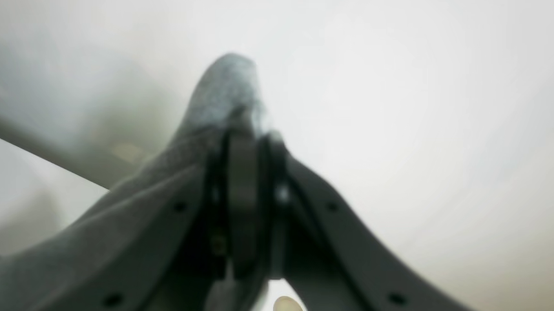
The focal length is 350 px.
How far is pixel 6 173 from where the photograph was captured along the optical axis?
1.419 ft

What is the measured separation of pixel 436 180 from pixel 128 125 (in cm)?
51.8

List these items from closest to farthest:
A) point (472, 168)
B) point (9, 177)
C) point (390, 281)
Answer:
point (390, 281) → point (9, 177) → point (472, 168)

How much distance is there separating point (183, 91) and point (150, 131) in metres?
0.094

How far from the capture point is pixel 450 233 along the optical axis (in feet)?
2.214

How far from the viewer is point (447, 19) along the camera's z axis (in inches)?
18.48

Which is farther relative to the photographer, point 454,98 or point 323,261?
point 454,98

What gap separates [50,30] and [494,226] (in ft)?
2.624

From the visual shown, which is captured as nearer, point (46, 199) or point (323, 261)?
point (323, 261)

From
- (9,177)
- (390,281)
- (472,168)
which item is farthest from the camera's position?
(472,168)

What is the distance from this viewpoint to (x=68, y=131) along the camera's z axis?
0.572 meters

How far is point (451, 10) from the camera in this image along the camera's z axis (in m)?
0.464

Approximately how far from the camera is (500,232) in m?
0.673

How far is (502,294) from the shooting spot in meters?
0.767

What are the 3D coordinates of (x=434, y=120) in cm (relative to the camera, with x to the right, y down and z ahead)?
(23.5, -5.2, 54.7)

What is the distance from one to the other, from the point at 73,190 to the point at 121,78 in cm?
17.9

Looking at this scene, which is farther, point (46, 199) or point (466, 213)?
point (466, 213)

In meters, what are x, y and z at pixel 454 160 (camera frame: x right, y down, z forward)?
(0.284, 0.009, 0.585)

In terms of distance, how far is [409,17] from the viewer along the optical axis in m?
0.469

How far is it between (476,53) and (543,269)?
0.509m

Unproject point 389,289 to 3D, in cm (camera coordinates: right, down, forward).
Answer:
(1.9, 2.3, 6.2)

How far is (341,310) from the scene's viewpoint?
0.068 meters
